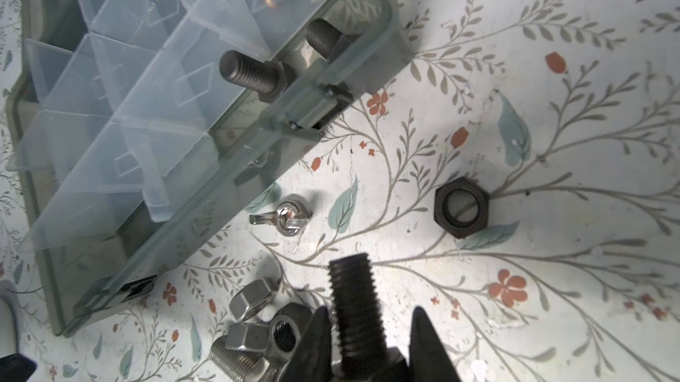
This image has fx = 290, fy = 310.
- If the photo is cropped starting at the upper edge, would the black nut at column 459, row 228 be removed before the black screw at column 357, row 311?
(1) no
(2) yes
- 2
- Drawing a vertical line through the short black steel hex-head bolt at column 268, row 77, how many of the black nut at column 459, row 228 and the short black steel hex-head bolt at column 268, row 77 lie strictly to its right in the picture: none or one?
(1) one
(2) none
- 1
- Reading the picture as a north-up map, is the short black steel hex-head bolt at column 268, row 77 further north than the black screw at column 357, row 311?
(1) no
(2) yes
- 2
- If the black nut at column 459, row 228 were slid straight toward the short black steel hex-head bolt at column 268, row 77, would it move left or right across the image?
(1) right
(2) left
- 2
- With +z pointing forward from the camera, does the black nut at column 459, row 228 have the greater z coordinate compared with the black screw at column 357, row 311?
(1) no
(2) yes
- 2
